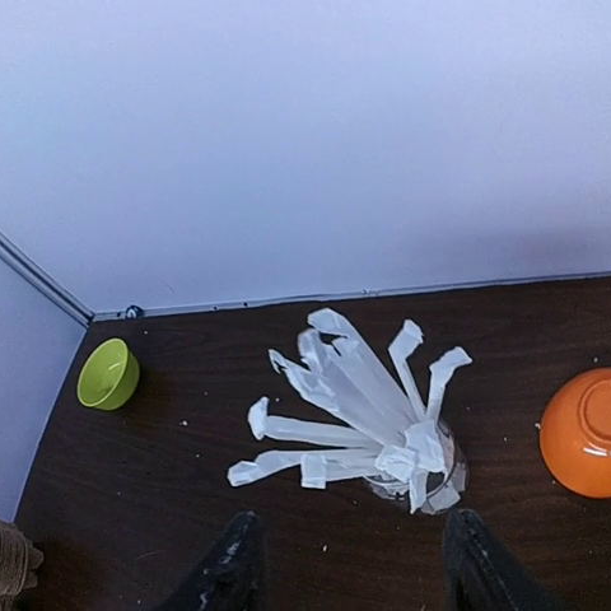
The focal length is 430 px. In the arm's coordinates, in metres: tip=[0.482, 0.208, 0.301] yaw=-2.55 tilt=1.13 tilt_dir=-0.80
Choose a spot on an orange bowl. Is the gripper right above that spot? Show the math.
Orange bowl: pixel (602, 432)
Spot straight below the gripper: (480, 573)
Error right in the picture ≈ 0.115 m
Error up in the picture ≈ 0.084 m
Picture right, in the arm's axes = (cos(yaw), sin(yaw)) = (cos(-2.55), sin(-2.55)) = (-0.830, -0.558)
Picture up, in the arm's axes = (-sin(yaw), cos(yaw)) = (0.558, -0.830)
Move = error right * picture right + error up * picture up = 0.115 * (-0.830, -0.558) + 0.084 * (0.558, -0.830) = (-0.049, -0.134) m
New position = tip + move = (0.482, 0.208) + (-0.049, -0.134) = (0.433, 0.074) m
Length of the move = sqrt((-0.049)^2 + (-0.134)^2) = 0.143 m
Lined up (within 0.02 m)? 0.143 >= 0.02, so no
